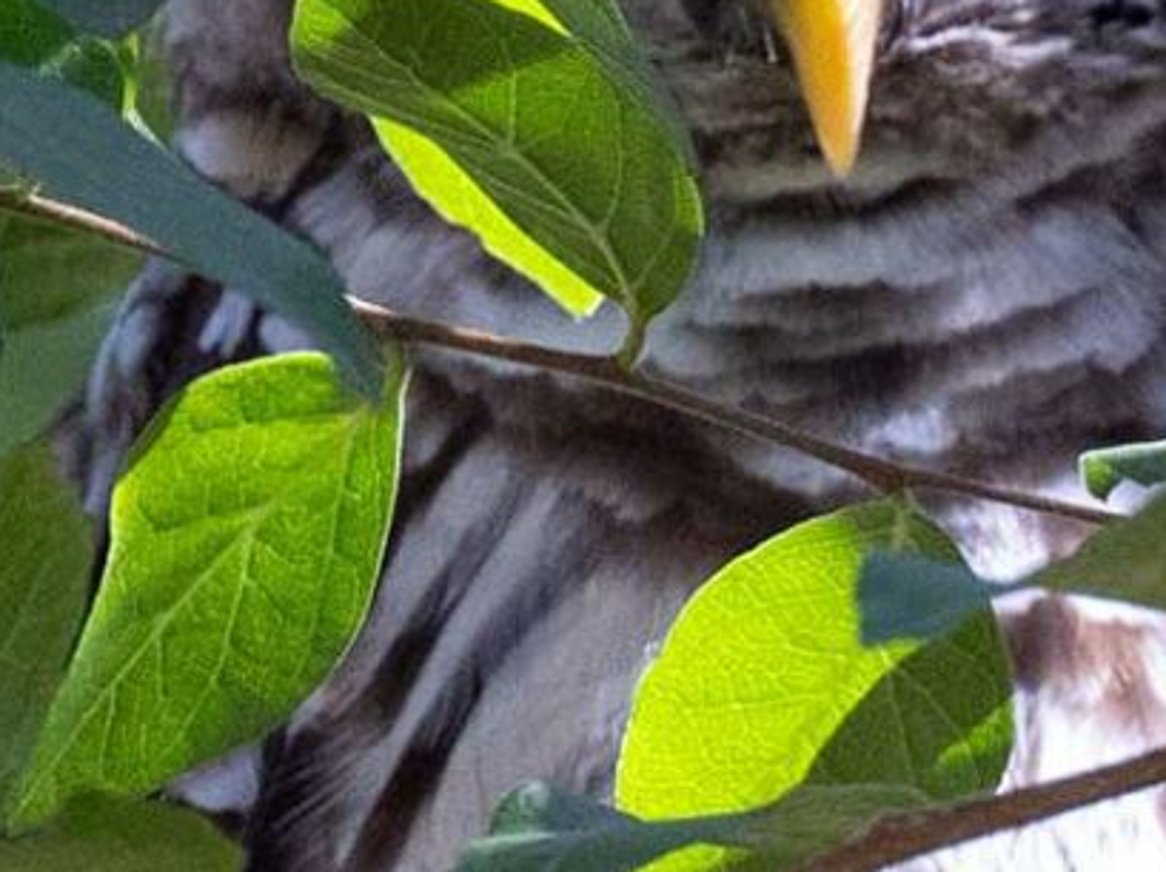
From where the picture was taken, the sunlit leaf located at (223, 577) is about 57.6cm away.
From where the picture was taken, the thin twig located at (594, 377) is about 58.0cm away.
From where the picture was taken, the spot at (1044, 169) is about 82.8cm away.
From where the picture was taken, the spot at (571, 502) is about 78.9cm away.
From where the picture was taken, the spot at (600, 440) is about 78.7cm away.
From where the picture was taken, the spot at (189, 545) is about 57.6cm away.
